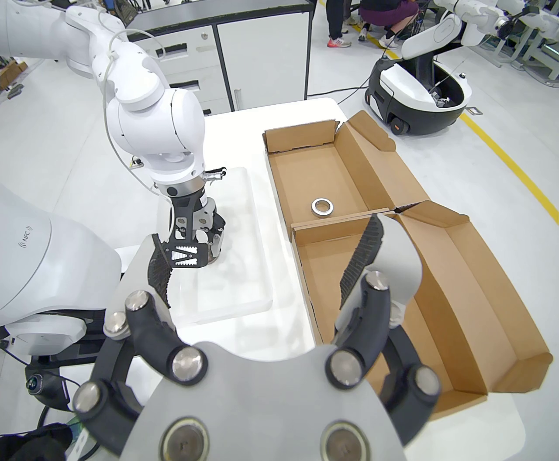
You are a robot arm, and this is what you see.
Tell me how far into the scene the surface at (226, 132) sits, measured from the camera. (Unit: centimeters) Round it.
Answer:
69 centimetres.
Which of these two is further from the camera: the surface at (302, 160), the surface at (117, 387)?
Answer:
The surface at (302, 160).
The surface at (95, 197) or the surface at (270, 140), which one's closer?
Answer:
The surface at (270, 140).
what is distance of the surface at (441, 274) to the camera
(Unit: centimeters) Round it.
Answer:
36 centimetres.
